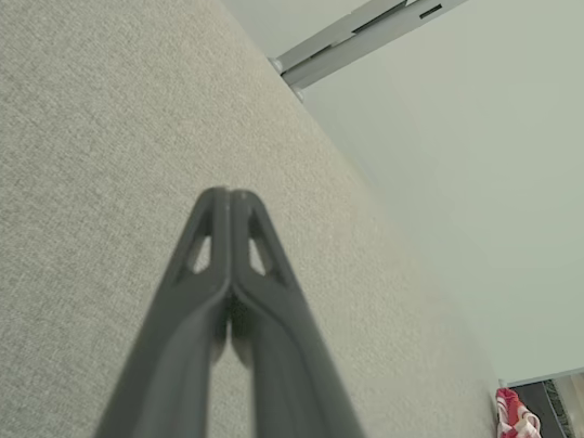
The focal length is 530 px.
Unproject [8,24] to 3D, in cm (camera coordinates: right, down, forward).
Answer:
(-12.9, -8.9, 21.8)

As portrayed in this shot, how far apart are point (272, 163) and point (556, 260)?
3.174 feet

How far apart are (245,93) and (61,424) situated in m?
0.280

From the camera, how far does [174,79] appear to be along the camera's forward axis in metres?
0.320

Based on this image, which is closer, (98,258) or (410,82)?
(98,258)

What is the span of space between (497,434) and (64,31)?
0.632 meters

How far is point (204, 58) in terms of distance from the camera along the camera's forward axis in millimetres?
365

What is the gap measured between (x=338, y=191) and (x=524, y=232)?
762 millimetres

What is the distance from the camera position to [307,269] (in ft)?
1.253

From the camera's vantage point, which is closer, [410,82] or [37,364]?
[37,364]

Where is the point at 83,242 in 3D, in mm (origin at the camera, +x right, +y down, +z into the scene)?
(-90, 10, 220)

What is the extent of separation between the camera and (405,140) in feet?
3.280

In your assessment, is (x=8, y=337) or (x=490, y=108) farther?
(x=490, y=108)

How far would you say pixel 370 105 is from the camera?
37.46 inches

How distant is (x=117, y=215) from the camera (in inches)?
9.52

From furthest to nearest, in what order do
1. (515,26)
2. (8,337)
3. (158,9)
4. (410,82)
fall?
(410,82)
(515,26)
(158,9)
(8,337)

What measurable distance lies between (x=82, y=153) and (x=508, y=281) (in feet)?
3.795

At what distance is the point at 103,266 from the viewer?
0.226 m

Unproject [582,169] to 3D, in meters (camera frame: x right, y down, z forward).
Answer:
(0.519, -0.092, 1.022)

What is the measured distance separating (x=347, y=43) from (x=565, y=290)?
0.752 metres

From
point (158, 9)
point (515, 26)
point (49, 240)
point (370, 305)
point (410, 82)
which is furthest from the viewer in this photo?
point (410, 82)

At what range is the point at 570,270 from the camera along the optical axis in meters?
1.196

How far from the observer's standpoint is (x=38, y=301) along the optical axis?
0.195 meters
